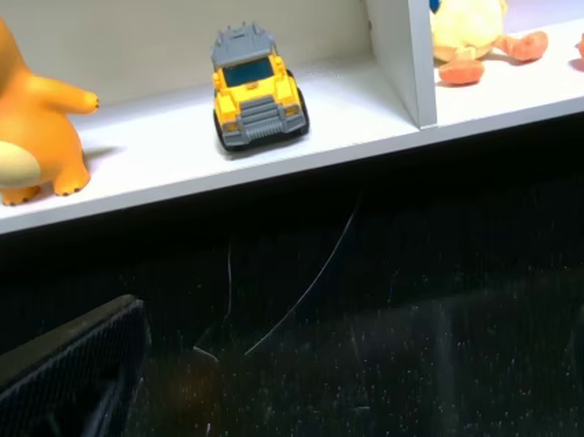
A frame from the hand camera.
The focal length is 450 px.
### To drag a cursor across this photo from the truck to the orange toy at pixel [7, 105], which way would you move the mouse, left or right?
left

### Splitting the picture with one vertical line so the orange toy and the truck land on different sides, which side gets the truck: left or right?
right

